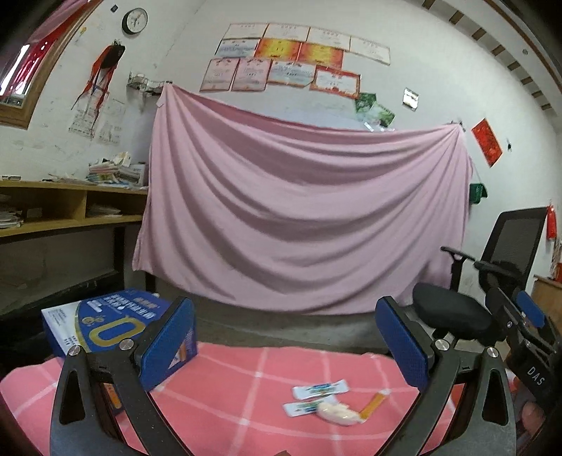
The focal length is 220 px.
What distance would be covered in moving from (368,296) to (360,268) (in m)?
0.17

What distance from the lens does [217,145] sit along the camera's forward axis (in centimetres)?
96.9

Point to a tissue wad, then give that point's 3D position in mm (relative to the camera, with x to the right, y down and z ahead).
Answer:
[338, 413], at (68, 217, 192)

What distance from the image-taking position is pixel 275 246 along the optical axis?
100.9cm

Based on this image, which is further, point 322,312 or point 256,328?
point 256,328

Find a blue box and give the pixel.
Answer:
[105,322]

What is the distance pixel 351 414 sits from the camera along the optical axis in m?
0.19

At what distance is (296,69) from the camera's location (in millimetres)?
973

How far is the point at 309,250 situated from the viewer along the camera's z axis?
1.01 metres

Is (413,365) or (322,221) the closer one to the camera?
(413,365)

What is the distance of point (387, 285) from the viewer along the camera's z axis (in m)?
1.02

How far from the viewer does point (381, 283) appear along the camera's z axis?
1.02 meters

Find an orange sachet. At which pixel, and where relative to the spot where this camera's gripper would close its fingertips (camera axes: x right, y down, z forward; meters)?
(374,403), offset (0.128, 0.197, 0.082)

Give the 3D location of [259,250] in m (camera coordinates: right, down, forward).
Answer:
(-0.107, 0.062, 1.005)

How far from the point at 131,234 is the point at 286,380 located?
1.28 meters

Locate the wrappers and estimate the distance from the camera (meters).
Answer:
[320, 389], 0.245 meters

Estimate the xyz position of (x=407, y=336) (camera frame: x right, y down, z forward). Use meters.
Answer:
(0.050, 0.039, 0.068)

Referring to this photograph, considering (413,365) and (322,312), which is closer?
(413,365)

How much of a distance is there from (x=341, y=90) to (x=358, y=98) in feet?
0.35

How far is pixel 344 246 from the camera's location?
1.00 m

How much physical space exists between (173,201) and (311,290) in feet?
2.65
